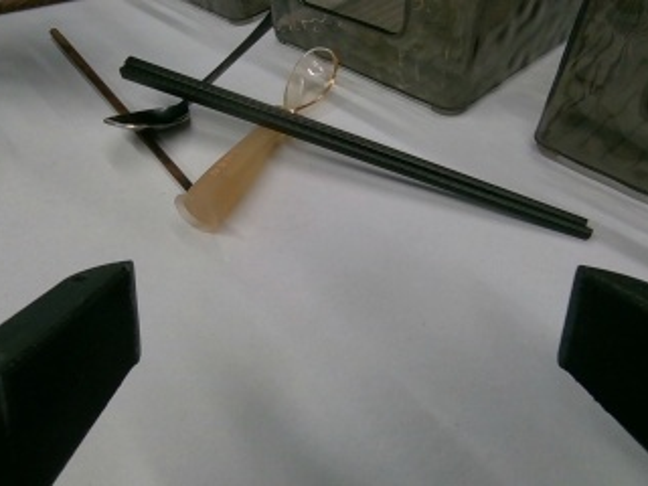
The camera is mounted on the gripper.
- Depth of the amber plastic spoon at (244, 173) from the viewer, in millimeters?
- Close to 195 millimeters.
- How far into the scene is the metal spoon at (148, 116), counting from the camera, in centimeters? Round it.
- Somewhere near 23 centimeters.
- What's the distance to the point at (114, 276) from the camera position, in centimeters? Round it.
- That's 8 centimeters.
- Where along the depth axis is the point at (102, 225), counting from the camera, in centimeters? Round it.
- Somewhere near 19 centimeters.
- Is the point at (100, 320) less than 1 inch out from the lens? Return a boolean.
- False
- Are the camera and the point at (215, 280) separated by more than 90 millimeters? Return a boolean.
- True
